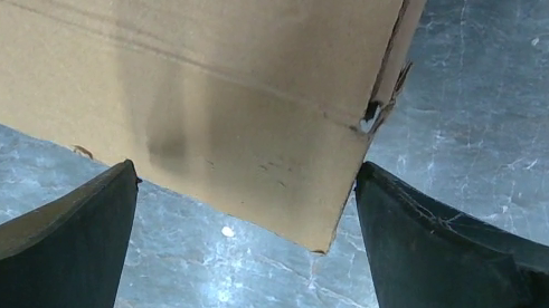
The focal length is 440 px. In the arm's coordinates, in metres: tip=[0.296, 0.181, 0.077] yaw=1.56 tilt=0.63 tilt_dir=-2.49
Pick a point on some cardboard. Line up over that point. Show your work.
Cardboard: at (198, 17)
Spot straight below the gripper: (243, 173)
Error right in the picture ≈ -0.008 m
Error up in the picture ≈ 0.054 m
Picture right, in the arm's axes = (cos(yaw), sin(yaw)) = (cos(1.56), sin(1.56)) = (0.011, 1.000)
Picture up, in the arm's axes = (-sin(yaw), cos(yaw)) = (-1.000, 0.011)
Move = error right × picture right + error up × picture up = -0.008 × (0.011, 1.000) + 0.054 × (-1.000, 0.011) = (-0.054, -0.007) m
New position = tip + move = (0.296, 0.181) + (-0.054, -0.007) = (0.242, 0.174) m
Distance to move = √((-0.054)² + (-0.007)²) = 0.054 m
Lined up before the move (within 0.02 m)? 0.054 ≥ 0.02, so no
